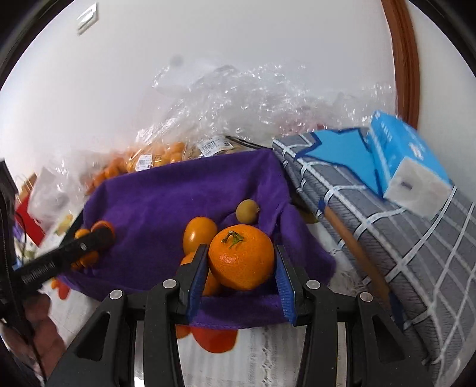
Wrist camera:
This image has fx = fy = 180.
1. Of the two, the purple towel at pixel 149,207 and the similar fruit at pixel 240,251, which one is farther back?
purple towel
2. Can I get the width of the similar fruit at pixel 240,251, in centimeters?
3.9
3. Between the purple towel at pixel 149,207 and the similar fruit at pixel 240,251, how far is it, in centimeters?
20.5
